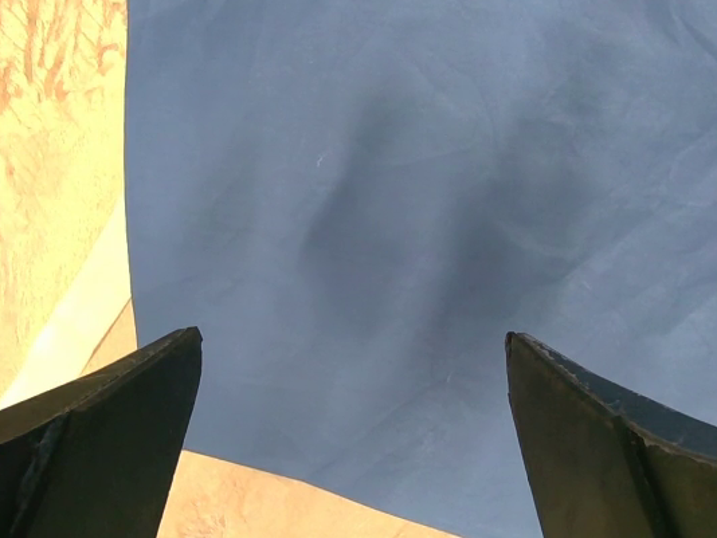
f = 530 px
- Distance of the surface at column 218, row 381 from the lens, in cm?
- about 23.0 cm
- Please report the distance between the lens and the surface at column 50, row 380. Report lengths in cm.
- about 25.1 cm
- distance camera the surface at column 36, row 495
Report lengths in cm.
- about 7.9 cm
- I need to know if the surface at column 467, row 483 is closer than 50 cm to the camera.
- yes
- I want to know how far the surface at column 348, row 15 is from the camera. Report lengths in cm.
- about 17.6 cm
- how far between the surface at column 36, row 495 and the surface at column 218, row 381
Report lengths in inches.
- about 6.0 in
